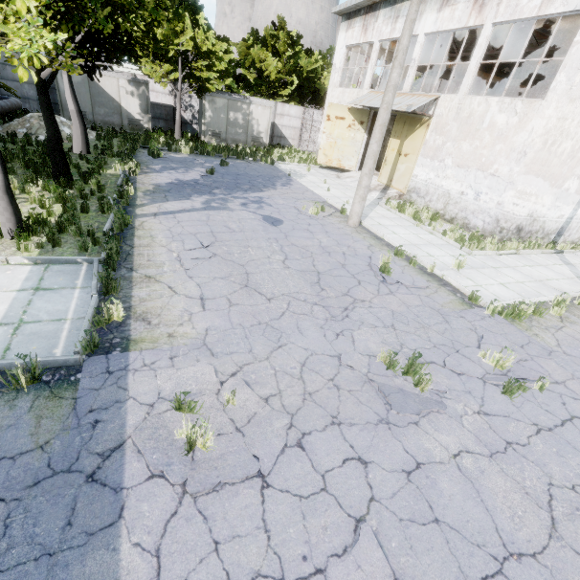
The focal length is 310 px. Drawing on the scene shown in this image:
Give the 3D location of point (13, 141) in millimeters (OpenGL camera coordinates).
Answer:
(-12632, 6806, -14027)

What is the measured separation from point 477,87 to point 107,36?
28605 millimetres

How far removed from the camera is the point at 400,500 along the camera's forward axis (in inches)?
140

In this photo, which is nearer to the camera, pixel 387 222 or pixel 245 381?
pixel 245 381

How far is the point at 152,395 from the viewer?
4167mm

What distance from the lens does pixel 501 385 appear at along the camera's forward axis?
556 cm

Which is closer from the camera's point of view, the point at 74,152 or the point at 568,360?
the point at 568,360

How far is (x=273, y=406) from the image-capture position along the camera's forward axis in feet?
14.3

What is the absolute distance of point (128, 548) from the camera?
2.78 m

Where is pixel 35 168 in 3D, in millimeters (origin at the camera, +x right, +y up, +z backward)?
(-9609, 4576, -11591)

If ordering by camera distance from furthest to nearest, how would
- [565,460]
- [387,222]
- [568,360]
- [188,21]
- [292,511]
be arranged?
[188,21], [387,222], [568,360], [565,460], [292,511]

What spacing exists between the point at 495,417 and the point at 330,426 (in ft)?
9.13

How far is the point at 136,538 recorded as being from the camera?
2850 millimetres

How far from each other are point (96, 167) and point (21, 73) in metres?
7.17

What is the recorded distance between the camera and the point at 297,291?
23.5 feet

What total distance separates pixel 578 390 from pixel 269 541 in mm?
6333

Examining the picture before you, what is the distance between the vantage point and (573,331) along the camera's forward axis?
7.78 meters

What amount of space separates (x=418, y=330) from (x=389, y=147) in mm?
15957

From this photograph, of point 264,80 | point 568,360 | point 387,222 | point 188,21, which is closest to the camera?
point 568,360

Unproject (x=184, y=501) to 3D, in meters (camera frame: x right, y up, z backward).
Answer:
(-1.10, -2.19, -3.17)

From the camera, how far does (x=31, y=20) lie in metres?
5.33

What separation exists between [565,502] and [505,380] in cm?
212

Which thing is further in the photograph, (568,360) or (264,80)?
(264,80)
